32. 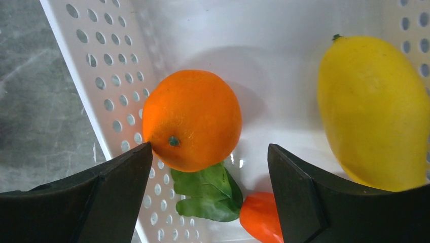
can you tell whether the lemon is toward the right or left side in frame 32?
Right
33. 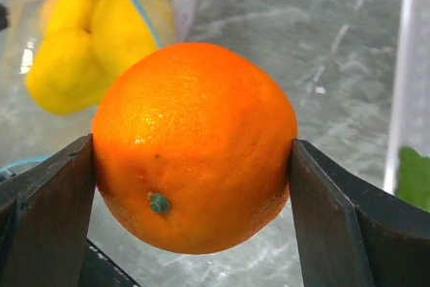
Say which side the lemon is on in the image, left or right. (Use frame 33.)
Left
